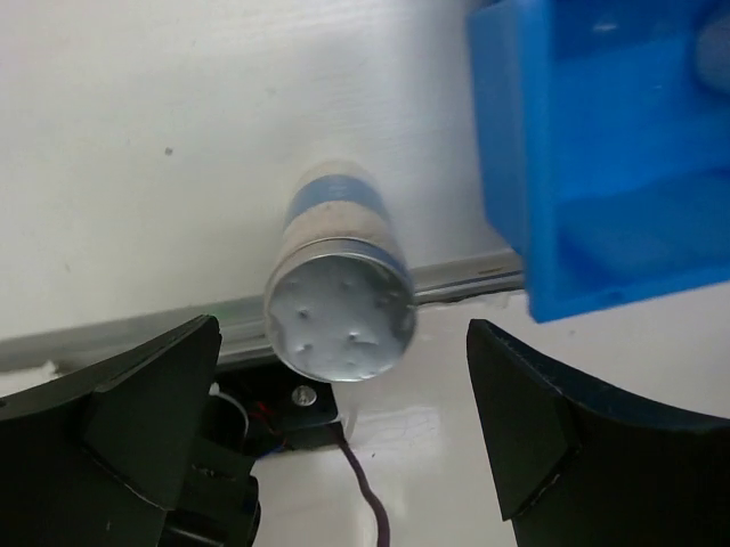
How much does the wrist need to advance for the fingertips to be even with the blue bin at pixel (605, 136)? [cm] Number only.
16.9
In which direction and by how much should the end effector translate sideways to align with the blue bin? [cm]
16.3 to the right
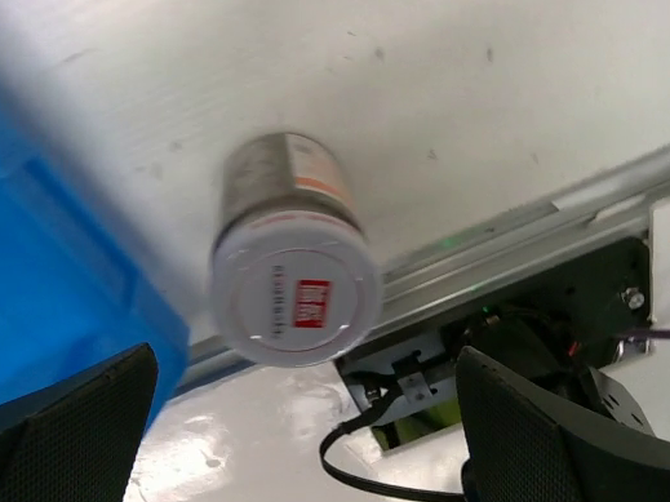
How much does the wrist need to advance for the fingertips to be even with the blue plastic three-compartment bin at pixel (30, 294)? [cm] Number only.
8.6
In which direction and by how much should the end effector translate sideways to align with the blue plastic three-compartment bin? [cm]
14.9 to the left
